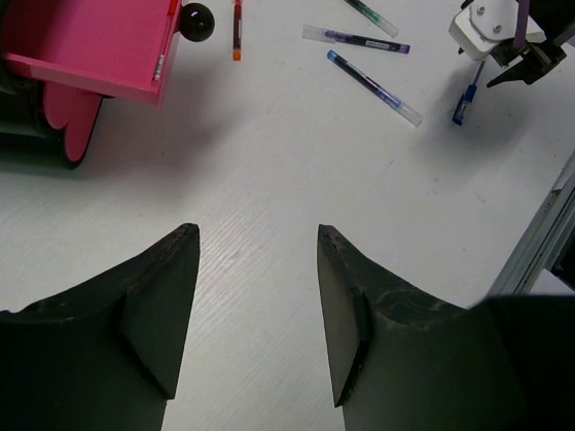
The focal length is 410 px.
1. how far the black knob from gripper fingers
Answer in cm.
23.4 centimeters
